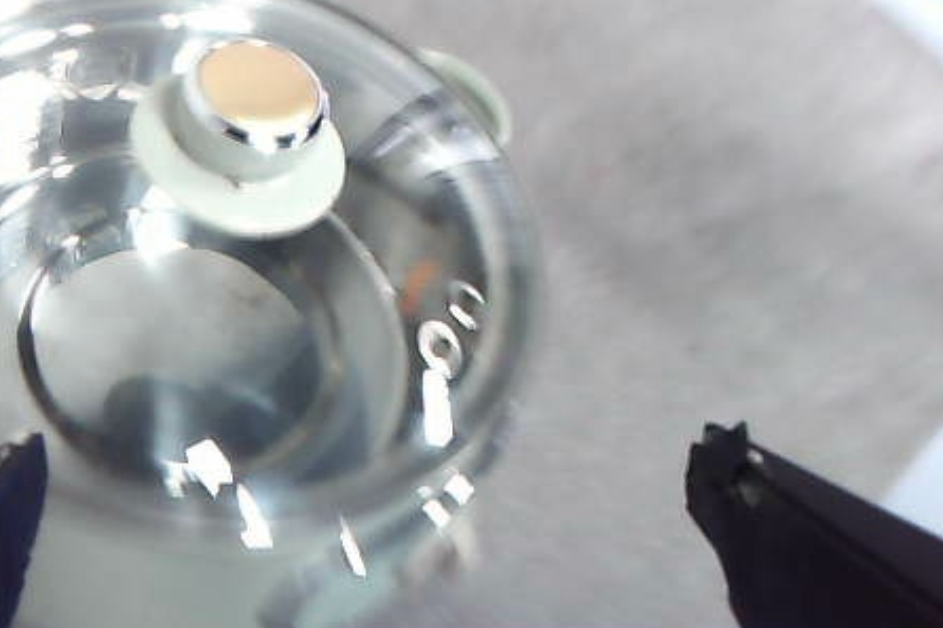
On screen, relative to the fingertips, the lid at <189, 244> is higher.
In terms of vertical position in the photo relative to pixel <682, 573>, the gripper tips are further up.
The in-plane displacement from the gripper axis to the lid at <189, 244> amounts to 4 inches to the left and 3 inches down.
